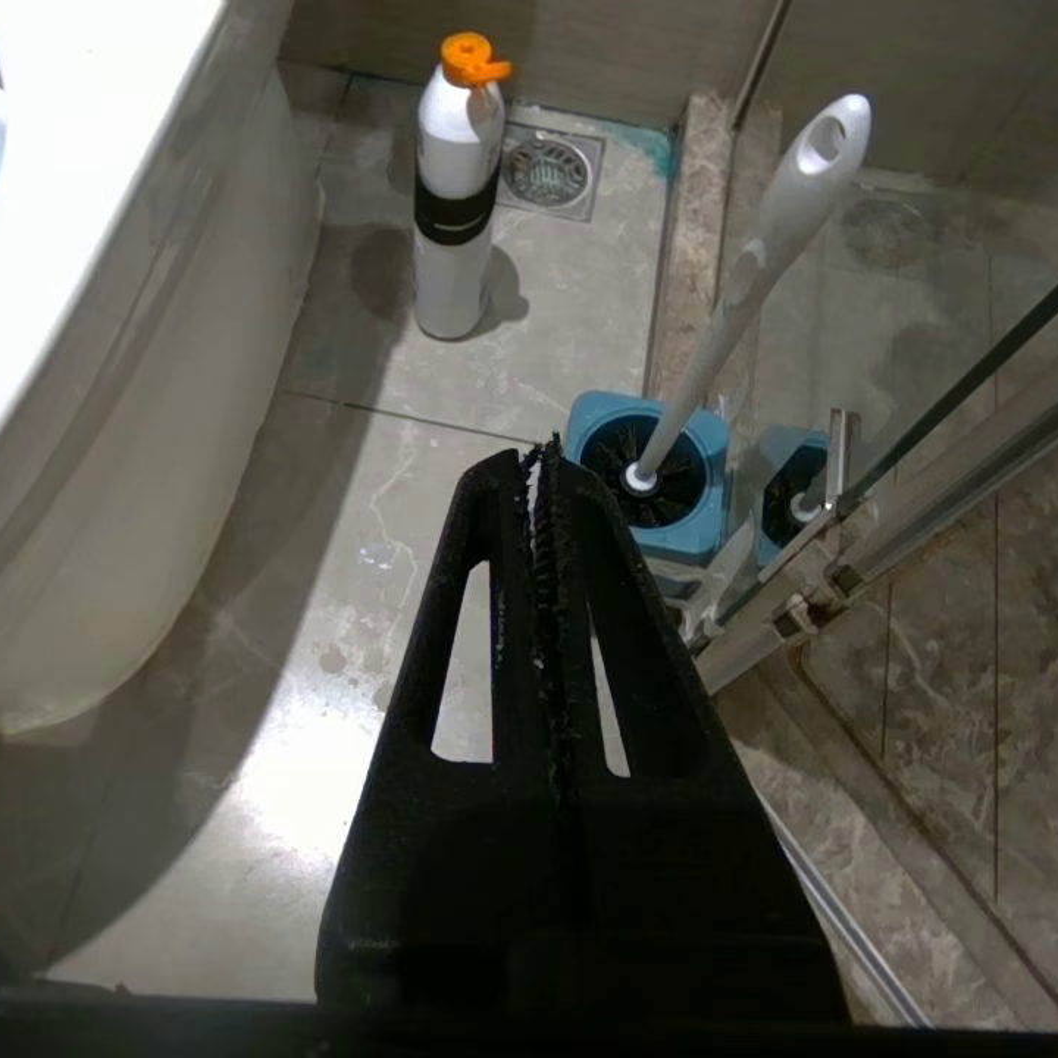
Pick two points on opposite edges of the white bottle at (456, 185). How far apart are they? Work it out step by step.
True span: about 5.4 cm
Edge pixels: (416, 181), (493, 190)
Apparent span = sqrt((493 - 416)^2 + (190 - 181)^2) = 78 px
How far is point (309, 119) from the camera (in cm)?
89.2
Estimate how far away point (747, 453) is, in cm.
55.1
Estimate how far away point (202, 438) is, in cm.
66.1
